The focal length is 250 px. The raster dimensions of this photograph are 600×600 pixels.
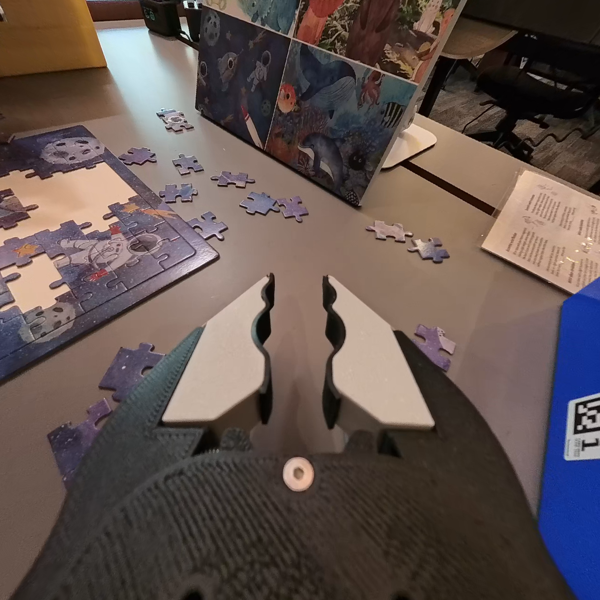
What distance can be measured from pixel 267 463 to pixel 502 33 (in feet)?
1.114

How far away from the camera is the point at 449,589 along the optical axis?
0.037m

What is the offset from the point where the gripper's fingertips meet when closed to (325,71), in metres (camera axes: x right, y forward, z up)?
(0.026, 0.104, 0.219)

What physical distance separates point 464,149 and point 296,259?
14.17 inches

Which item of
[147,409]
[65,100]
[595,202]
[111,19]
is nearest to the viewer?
[147,409]

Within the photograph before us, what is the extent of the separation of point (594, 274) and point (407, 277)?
197mm

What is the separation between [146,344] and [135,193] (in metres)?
0.180

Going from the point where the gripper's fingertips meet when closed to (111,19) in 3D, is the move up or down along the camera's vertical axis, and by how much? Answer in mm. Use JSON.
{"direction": "up", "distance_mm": 652}

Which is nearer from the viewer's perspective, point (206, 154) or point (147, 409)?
point (147, 409)

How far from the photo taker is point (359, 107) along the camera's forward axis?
0.249m

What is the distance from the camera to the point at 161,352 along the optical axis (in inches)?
6.92

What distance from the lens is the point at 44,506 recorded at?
0.418 feet

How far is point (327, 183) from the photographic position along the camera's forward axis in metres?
0.294

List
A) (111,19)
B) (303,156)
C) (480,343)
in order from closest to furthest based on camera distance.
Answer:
(480,343), (303,156), (111,19)

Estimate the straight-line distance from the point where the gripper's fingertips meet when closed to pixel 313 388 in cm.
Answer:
7.8

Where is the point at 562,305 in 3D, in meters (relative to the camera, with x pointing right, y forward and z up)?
(0.237, 0.227, -0.005)

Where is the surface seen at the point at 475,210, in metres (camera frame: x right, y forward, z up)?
(0.212, 0.304, 0.108)

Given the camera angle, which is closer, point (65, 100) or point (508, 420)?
point (508, 420)

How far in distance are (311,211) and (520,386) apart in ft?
0.778

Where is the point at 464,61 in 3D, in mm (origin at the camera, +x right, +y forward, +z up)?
(1843, 2815, 2671)

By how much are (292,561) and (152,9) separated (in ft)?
2.905

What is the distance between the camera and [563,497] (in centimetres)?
13.4

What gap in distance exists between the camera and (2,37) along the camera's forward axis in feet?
1.169

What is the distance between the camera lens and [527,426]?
0.557 ft

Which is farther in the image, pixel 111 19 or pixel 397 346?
pixel 111 19

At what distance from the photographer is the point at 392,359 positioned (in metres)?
0.081

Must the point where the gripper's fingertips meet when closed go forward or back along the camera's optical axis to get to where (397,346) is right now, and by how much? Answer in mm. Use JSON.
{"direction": "back", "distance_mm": 67}
